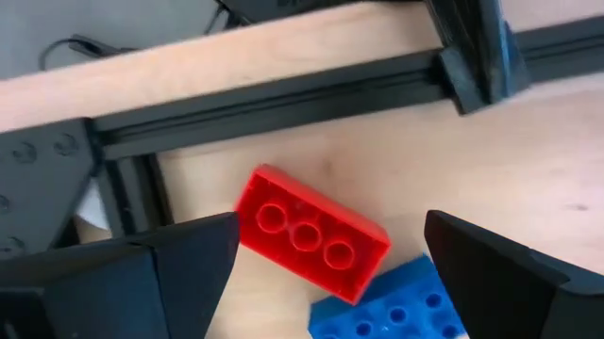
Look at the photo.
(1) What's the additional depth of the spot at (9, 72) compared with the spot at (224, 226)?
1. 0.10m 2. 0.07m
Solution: 2. 0.07m
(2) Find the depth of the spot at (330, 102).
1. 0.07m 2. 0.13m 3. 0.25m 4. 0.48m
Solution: 2. 0.13m
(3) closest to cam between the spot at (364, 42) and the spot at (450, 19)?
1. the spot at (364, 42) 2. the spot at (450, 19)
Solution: 2. the spot at (450, 19)
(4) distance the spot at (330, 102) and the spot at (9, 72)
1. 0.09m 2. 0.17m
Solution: 2. 0.17m
